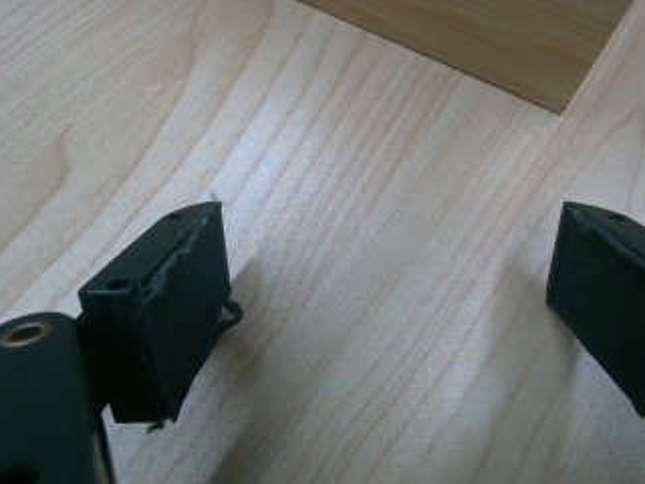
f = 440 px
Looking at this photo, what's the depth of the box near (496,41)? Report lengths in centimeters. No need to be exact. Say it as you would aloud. eleven centimetres
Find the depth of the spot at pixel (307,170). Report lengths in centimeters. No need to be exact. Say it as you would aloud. twelve centimetres
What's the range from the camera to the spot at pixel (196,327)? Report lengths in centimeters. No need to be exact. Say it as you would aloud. eight centimetres
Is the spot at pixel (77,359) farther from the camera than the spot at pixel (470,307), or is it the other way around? the spot at pixel (470,307)
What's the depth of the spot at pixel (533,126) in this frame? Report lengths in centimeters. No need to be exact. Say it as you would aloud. twelve centimetres
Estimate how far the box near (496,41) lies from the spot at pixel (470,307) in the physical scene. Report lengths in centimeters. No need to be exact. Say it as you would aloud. seven centimetres
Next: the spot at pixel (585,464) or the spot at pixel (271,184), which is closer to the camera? the spot at pixel (585,464)
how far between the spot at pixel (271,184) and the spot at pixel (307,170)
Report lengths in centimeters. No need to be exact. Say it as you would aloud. one centimetre
